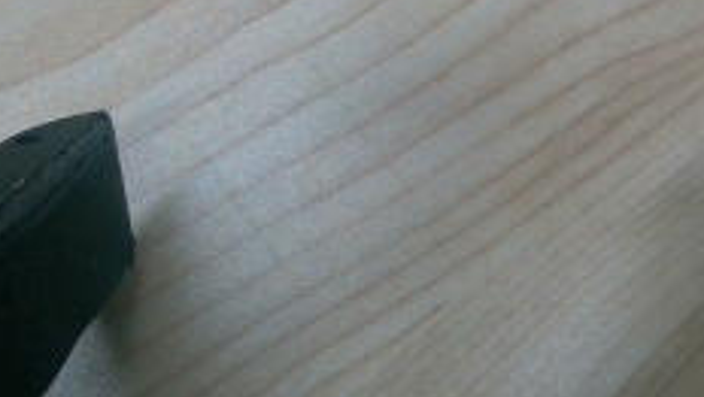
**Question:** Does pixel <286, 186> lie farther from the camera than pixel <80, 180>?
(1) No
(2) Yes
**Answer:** 2

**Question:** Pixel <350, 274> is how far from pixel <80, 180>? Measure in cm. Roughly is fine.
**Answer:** 4 centimetres

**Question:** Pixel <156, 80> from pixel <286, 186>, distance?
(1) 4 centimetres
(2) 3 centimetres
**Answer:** 2

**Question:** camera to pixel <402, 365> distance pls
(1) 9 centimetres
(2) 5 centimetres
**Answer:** 1

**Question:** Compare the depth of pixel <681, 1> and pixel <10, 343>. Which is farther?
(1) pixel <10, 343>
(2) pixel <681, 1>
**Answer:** 2

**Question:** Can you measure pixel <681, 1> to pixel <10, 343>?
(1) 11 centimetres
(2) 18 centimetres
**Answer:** 1

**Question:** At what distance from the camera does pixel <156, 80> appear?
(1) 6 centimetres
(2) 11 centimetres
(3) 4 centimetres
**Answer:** 2

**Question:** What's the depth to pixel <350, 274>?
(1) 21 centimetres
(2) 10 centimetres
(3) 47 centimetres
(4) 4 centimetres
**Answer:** 2

